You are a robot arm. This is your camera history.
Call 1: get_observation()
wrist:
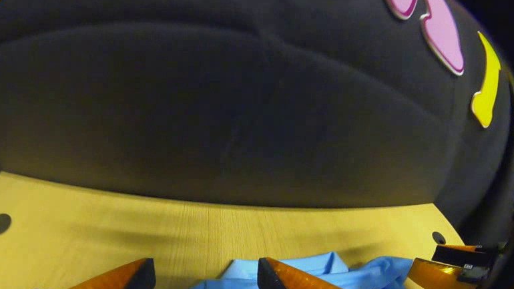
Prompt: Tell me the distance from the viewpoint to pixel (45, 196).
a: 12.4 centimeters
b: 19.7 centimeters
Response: b

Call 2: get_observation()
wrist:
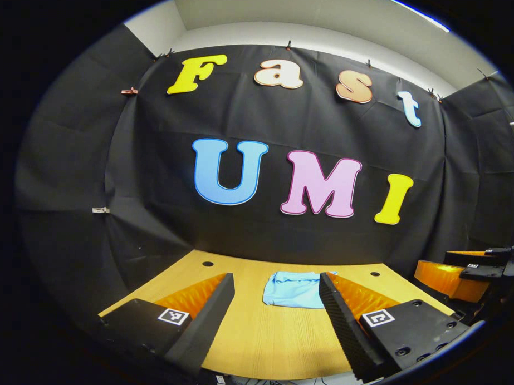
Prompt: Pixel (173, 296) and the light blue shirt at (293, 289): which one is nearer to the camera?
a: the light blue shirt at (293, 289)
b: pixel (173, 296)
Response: b

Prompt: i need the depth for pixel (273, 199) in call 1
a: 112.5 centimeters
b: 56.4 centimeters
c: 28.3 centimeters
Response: c

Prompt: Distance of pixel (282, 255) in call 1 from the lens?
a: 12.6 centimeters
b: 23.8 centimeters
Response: b

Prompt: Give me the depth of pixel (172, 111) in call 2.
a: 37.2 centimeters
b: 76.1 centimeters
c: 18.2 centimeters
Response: b

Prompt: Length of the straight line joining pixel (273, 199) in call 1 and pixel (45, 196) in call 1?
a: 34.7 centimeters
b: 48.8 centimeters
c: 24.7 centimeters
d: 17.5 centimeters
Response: a

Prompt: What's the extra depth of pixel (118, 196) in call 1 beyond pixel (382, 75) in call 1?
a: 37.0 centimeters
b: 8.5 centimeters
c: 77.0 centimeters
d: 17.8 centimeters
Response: b

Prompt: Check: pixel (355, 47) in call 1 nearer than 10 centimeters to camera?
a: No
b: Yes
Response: a

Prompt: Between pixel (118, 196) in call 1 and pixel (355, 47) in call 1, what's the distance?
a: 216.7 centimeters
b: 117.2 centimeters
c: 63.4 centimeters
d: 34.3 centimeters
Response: d

